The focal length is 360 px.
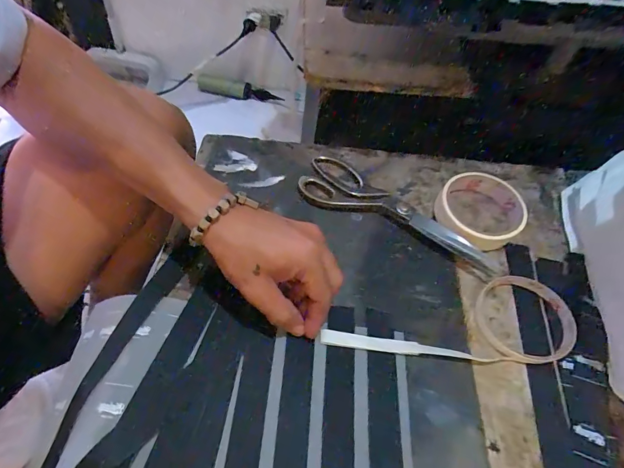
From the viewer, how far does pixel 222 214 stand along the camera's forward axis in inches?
10.93

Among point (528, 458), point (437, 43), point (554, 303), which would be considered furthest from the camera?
point (437, 43)

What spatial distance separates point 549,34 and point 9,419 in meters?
0.827

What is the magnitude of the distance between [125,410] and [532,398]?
13.41 inches

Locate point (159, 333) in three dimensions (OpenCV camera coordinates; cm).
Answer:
(-13.6, 8.8, 30.7)

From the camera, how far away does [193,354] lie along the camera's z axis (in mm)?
306

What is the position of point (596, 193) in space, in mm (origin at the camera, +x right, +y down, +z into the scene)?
(314, -45, 431)

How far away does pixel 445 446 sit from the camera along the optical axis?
0.982 feet

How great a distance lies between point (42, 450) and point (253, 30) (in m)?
1.058

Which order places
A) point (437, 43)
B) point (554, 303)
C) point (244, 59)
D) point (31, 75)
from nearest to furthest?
1. point (31, 75)
2. point (554, 303)
3. point (437, 43)
4. point (244, 59)

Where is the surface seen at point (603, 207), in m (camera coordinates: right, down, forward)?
(0.308, -0.029, 0.413)

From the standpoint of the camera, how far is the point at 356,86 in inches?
19.85

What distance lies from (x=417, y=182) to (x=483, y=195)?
0.246 feet

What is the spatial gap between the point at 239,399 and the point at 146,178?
19.8cm

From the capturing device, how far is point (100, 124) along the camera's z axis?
275mm

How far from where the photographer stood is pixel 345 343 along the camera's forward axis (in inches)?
12.85

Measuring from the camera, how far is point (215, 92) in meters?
1.116

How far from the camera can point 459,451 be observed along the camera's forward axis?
0.978ft

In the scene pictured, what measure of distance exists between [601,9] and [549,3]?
0.166ft

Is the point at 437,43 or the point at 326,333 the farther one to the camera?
the point at 437,43

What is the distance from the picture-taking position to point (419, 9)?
0.378 metres

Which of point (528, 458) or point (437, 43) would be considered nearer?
point (528, 458)

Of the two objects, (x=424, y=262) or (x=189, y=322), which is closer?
(x=189, y=322)
